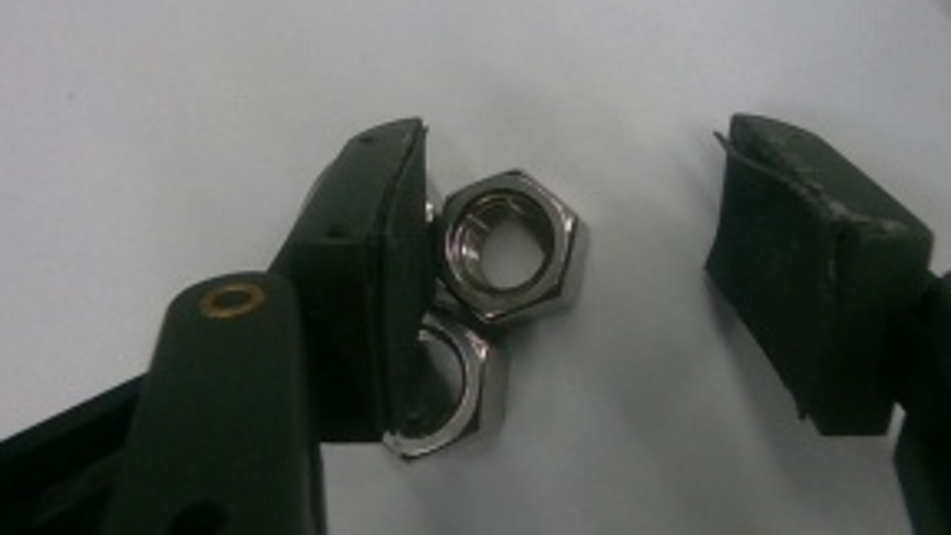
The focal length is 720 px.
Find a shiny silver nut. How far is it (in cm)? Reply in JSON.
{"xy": [506, 199], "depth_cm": 10.5}
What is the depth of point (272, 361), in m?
0.062
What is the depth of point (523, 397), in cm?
10.6
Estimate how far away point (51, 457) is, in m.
0.061
